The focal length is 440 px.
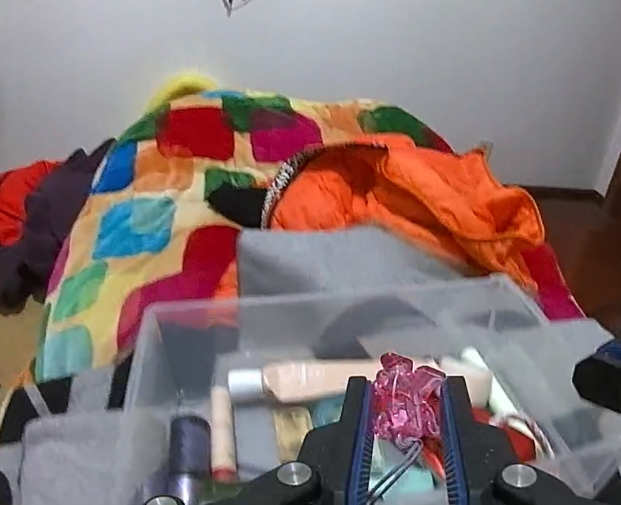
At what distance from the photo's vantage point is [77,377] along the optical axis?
30.8 cm

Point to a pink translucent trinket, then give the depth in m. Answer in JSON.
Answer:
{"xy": [406, 405], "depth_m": 0.119}

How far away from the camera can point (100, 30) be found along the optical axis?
137.6 centimetres

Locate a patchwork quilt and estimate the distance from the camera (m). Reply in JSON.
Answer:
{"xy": [159, 217], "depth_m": 0.659}

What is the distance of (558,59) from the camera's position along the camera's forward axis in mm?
1707

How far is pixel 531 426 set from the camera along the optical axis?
0.828 feet

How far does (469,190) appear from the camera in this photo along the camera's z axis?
0.606 m

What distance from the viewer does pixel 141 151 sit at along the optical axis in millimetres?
752

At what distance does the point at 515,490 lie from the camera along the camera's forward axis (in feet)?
0.215

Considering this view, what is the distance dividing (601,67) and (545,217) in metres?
0.869

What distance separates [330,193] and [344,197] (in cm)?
2.1

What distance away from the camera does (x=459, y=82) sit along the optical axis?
5.742 ft

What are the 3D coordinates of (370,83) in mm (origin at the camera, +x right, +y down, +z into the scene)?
(220, -694, 1711)

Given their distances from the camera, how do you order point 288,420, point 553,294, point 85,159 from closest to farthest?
1. point 288,420
2. point 553,294
3. point 85,159

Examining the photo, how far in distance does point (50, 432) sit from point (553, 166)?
7.961 ft

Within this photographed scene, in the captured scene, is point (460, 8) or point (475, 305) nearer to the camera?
point (475, 305)

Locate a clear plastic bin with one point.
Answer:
(588, 462)

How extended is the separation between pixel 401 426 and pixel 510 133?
2.132 meters

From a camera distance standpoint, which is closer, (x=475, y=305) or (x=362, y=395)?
(x=362, y=395)

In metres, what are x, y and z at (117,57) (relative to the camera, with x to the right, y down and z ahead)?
(-0.770, -0.731, 1.454)
